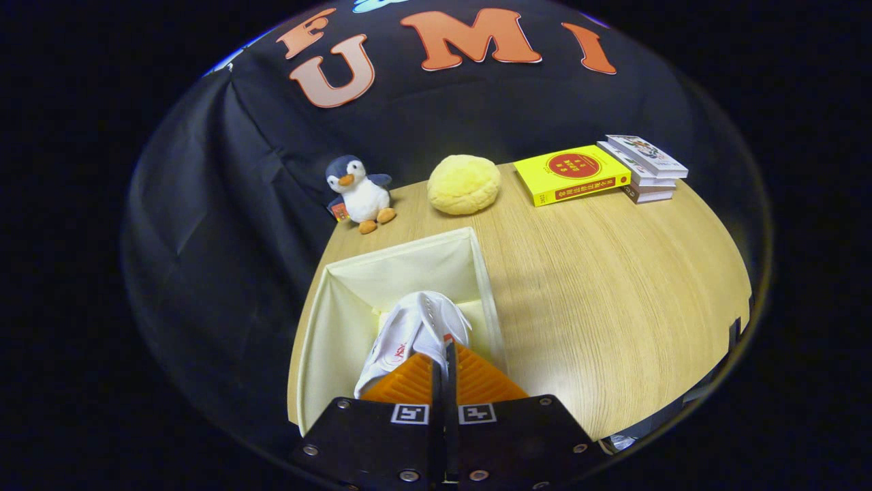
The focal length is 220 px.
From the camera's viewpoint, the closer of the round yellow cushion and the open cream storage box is the open cream storage box.
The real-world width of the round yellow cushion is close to 15.2 centimetres.
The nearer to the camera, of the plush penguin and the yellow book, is the yellow book.
